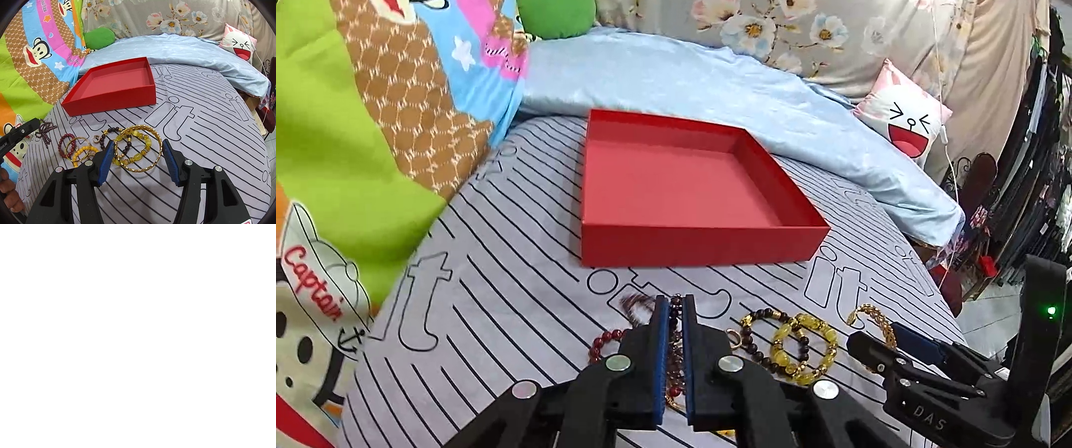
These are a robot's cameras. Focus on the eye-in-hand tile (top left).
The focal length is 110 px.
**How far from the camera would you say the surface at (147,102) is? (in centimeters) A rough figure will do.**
23 cm

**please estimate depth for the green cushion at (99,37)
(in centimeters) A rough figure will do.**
79 cm

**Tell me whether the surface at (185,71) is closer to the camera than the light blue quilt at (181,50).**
Yes

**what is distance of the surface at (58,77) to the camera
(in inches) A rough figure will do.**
16 in

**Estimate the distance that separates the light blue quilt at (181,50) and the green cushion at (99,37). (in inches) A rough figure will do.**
32 in

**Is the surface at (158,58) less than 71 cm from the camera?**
Yes

